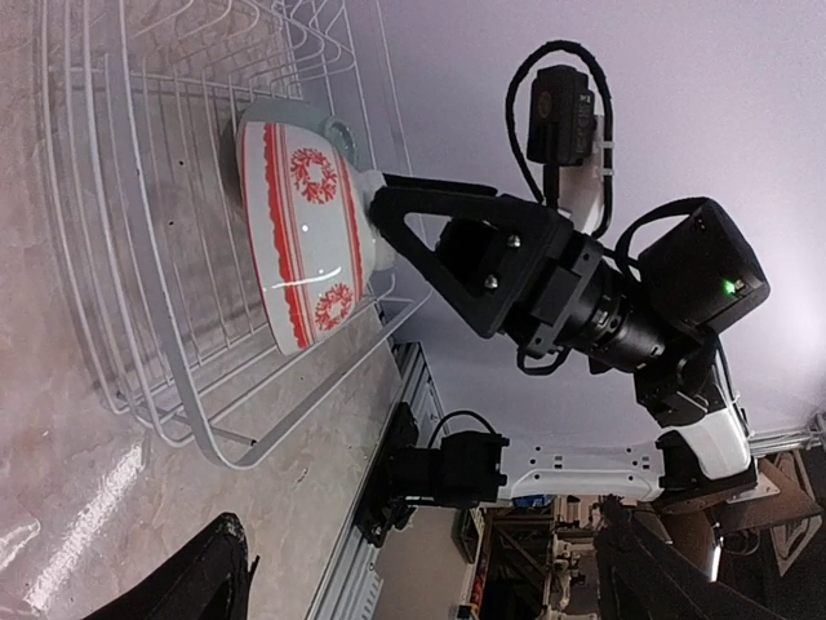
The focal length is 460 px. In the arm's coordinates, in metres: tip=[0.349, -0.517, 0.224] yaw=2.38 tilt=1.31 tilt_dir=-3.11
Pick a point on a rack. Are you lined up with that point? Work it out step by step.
Rack: at (150, 84)
Going straight down, the gripper lands at: (31, 461)
Error right in the image ≈ 0.020 m
Error up in the image ≈ 0.251 m
Image right, in the arm's axes = (cos(yaw), sin(yaw)) = (cos(2.38), sin(2.38)) = (-0.724, 0.690)
Image up, in the arm's axes = (-sin(yaw), cos(yaw)) = (-0.690, -0.724)
Move = error right × image right + error up × image up = 0.020 × (-0.724, 0.690) + 0.251 × (-0.690, -0.724) = (-0.188, -0.168) m
New position = tip + move = (0.349, -0.517) + (-0.188, -0.168) = (0.161, -0.685) m
Distance to move = √((-0.188)² + (-0.168)²) = 0.252 m
Lined up (within 0.02 m)? 0.252 ≥ 0.02, so no
